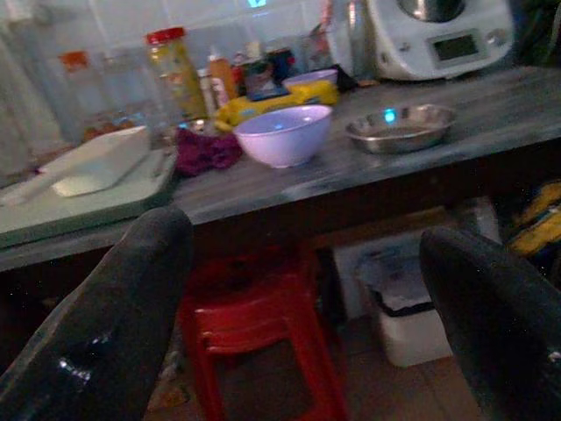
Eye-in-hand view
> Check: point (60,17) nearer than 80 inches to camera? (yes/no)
Yes
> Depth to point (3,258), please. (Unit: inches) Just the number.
17.6
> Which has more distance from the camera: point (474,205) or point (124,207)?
point (474,205)
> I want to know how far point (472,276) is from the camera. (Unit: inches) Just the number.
3.0
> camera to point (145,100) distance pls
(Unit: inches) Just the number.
36.9
